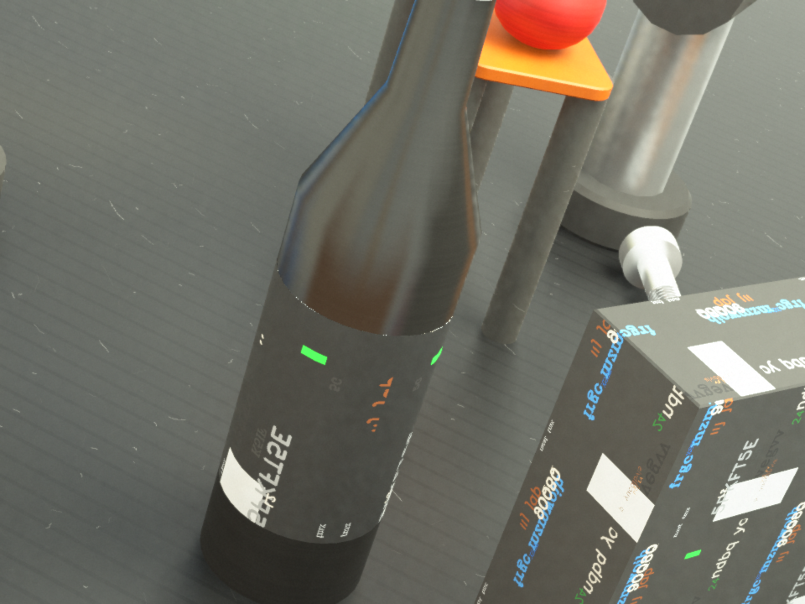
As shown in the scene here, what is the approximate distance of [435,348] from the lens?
66.9 centimetres

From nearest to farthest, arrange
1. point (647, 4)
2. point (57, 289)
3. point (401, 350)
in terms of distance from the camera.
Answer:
point (401, 350) < point (57, 289) < point (647, 4)

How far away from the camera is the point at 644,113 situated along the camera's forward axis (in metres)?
1.057

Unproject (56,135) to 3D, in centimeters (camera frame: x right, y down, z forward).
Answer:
(-21.3, -10.2, 101.3)

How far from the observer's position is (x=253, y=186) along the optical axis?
3.374 ft

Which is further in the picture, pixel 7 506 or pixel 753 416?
pixel 7 506

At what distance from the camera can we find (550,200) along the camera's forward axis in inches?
35.63

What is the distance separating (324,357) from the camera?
653mm

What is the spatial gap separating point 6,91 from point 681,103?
16.90 inches

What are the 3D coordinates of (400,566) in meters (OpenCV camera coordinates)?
(-0.001, 0.123, 0.767)

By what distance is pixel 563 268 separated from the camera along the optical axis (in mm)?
1051

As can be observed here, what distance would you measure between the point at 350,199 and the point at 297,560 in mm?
172

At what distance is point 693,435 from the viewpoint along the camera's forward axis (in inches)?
23.35

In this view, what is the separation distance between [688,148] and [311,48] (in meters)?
0.299

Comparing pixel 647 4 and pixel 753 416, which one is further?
pixel 647 4

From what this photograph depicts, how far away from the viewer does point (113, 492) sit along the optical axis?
2.475 ft

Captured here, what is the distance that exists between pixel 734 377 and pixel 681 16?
452 millimetres

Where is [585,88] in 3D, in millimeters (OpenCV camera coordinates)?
(96, -111, 860)

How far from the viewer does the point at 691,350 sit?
615 mm

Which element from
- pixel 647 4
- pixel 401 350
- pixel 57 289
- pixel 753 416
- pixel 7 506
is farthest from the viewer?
pixel 647 4

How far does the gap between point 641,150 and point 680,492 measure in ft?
1.607

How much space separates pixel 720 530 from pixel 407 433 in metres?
0.136
